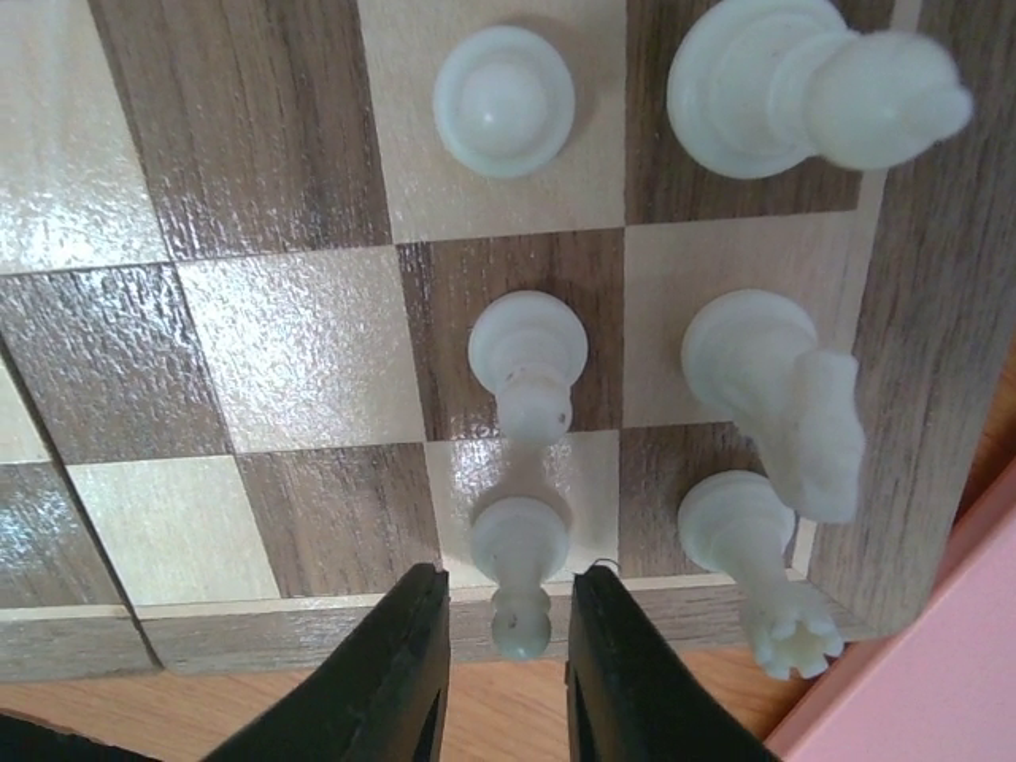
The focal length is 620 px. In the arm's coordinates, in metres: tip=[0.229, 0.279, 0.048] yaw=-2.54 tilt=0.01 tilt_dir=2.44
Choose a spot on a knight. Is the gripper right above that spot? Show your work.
Knight: at (786, 397)
Where the gripper would land: (515, 600)
Error right in the picture: about 0.029 m
Error up in the picture: about 0.041 m
Picture right, in the arm's axes = (cos(yaw), sin(yaw)) = (cos(-2.54), sin(-2.54)) = (-0.824, -0.566)
Picture up, in the arm's axes = (-sin(yaw), cos(yaw)) = (0.566, -0.824)
Move = error right * picture right + error up * picture up = 0.029 * (-0.824, -0.566) + 0.041 * (0.566, -0.824) = (-0.001, -0.050) m
Goal = tip + move = (0.229, 0.279) + (-0.001, -0.050) = (0.228, 0.229) m
Distance to move = sqrt((-0.001)^2 + (-0.050)^2) = 0.050 m
Lined up (within 0.02 m)? 0.050 >= 0.02, so no
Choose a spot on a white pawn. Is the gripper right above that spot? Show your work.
White pawn: at (519, 548)
Where the gripper would land: (515, 600)
Error right in the picture: about 0.001 m
Error up in the picture: about 0.007 m
Picture right, in the arm's axes = (cos(yaw), sin(yaw)) = (cos(-2.54), sin(-2.54)) = (-0.824, -0.566)
Picture up, in the arm's axes = (-sin(yaw), cos(yaw)) = (0.566, -0.824)
Move = error right * picture right + error up * picture up = 0.001 * (-0.824, -0.566) + 0.007 * (0.566, -0.824) = (0.003, -0.006) m
Goal = tip + move = (0.229, 0.279) + (0.003, -0.006) = (0.232, 0.273) m
Distance to move = sqrt(0.003^2 + (-0.006)^2) = 0.007 m
Lined up (within 0.02 m)? 0.007 < 0.02, so yes
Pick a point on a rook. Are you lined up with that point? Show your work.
Rook: at (754, 548)
Where the gripper would land: (515, 600)
Error right in the picture: about 0.034 m
Error up in the picture: about 0.012 m
Picture right, in the arm's axes = (cos(yaw), sin(yaw)) = (cos(-2.54), sin(-2.54)) = (-0.824, -0.566)
Picture up, in the arm's axes = (-sin(yaw), cos(yaw)) = (0.566, -0.824)
Move = error right * picture right + error up * picture up = 0.034 * (-0.824, -0.566) + 0.012 * (0.566, -0.824) = (-0.021, -0.029) m
Goal = tip + move = (0.229, 0.279) + (-0.021, -0.029) = (0.208, 0.250) m
Distance to move = sqrt((-0.021)^2 + (-0.029)^2) = 0.036 m
Lined up (within 0.02 m)? 0.036 >= 0.02, so no
